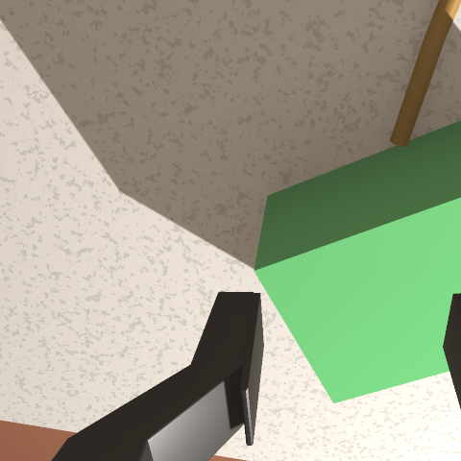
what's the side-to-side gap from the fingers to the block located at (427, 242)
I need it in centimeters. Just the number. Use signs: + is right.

+1.9

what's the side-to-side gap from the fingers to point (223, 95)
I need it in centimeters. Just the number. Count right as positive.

-3.7

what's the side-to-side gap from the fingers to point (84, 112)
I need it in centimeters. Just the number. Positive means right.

-8.0

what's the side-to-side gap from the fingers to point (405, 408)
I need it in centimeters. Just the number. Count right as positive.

+3.1

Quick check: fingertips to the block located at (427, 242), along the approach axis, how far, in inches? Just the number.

0.7

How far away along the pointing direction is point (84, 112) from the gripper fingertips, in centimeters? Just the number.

6.1

